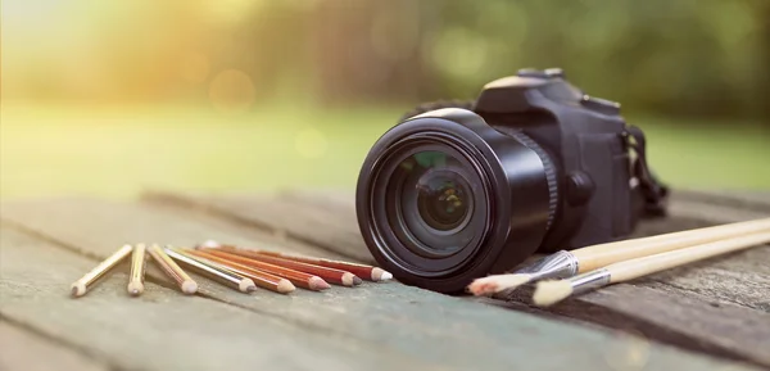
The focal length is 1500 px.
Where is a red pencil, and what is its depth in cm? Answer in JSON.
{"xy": [315, 261], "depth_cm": 78.8}
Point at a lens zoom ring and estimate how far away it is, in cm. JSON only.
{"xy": [548, 171], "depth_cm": 80.1}
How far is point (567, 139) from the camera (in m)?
0.84
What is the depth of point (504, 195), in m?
0.73
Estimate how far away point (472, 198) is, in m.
0.76
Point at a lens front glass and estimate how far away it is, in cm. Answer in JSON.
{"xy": [434, 200], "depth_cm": 78.1}
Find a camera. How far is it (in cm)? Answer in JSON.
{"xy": [502, 181], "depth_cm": 73.4}
